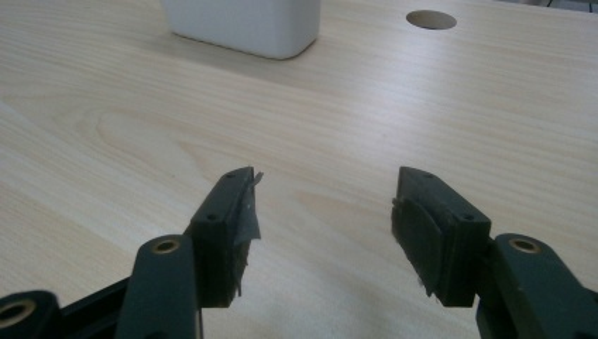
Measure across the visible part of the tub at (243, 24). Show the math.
Physical size ≈ 14.1 cm
Edges: (169, 29), (318, 29)
Size in the image = 318 - 169 = 149 px
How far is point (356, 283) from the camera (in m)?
0.13
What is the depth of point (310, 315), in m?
0.12
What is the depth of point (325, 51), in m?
0.26
